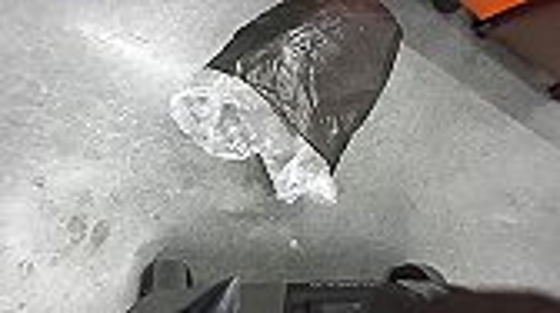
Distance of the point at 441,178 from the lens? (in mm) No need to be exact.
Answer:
I'd say 894mm.
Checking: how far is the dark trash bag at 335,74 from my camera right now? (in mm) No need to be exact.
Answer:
Maybe 492mm.
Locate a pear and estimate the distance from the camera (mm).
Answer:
I don't see any pear in this image.
